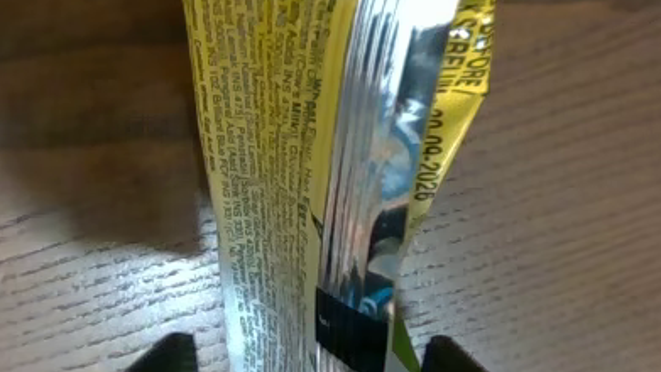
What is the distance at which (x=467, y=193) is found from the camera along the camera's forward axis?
0.397 ft

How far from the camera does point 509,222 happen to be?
0.414 feet

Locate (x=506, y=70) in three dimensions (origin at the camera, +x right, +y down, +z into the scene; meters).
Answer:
(0.035, -0.023, 0.111)

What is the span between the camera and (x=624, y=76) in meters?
0.12

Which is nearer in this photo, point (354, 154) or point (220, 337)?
point (354, 154)

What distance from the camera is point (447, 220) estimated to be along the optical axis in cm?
12.2

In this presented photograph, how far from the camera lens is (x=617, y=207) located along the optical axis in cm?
13.1

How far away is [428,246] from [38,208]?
0.08 metres

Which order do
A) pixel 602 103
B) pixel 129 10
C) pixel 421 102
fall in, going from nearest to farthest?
pixel 421 102 → pixel 129 10 → pixel 602 103

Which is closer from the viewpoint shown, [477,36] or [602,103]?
[477,36]

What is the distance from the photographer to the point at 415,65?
67mm

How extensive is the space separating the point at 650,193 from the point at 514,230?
0.03m

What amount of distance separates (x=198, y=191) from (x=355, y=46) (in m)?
0.05

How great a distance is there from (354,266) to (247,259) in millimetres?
25

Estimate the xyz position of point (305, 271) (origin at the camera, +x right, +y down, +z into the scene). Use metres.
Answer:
(-0.004, 0.013, 0.082)

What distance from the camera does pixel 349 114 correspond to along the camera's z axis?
0.234ft

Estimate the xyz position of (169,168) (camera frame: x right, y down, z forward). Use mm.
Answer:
(-31, -3, 104)

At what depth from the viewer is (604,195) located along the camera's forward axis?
0.424 feet

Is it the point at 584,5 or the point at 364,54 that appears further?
the point at 584,5

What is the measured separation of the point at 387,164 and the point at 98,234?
0.213ft

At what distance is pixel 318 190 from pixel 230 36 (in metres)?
0.03

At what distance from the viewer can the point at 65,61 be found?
0.304 ft

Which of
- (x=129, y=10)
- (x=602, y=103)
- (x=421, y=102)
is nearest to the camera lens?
(x=421, y=102)
